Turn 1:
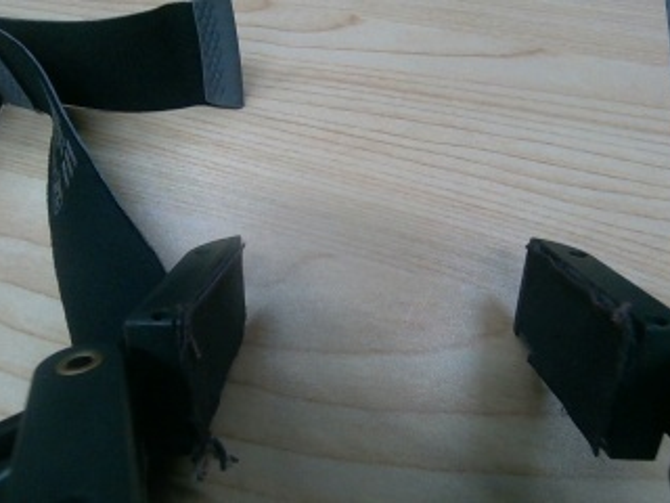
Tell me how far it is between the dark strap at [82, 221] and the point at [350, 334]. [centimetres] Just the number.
7.2
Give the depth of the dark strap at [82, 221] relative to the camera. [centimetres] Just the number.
11.3
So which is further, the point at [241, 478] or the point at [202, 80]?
point at [202, 80]
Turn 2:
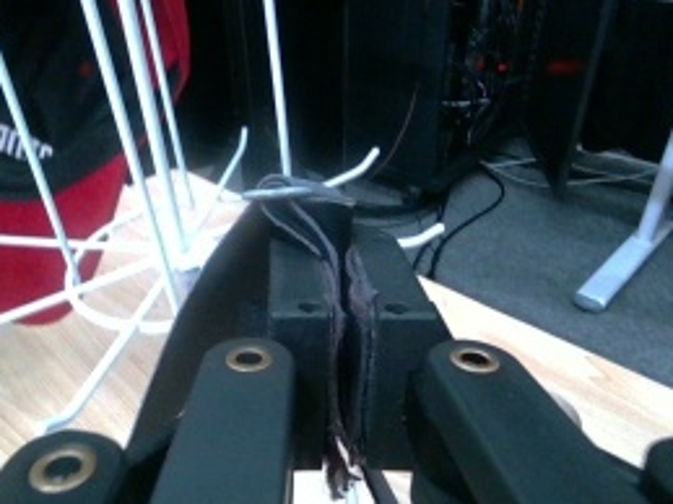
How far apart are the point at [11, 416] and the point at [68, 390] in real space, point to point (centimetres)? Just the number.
4.5
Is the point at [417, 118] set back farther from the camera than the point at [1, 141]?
yes
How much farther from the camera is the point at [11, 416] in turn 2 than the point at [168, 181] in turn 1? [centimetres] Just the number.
27.6
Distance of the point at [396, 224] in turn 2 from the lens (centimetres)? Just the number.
177.1
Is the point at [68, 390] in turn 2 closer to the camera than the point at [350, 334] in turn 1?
no
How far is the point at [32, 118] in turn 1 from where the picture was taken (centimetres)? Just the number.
14.3
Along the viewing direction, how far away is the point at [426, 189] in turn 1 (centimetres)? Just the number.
13.1
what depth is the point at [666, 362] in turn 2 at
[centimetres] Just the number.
129.9
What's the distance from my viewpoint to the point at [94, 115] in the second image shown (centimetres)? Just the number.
32.6
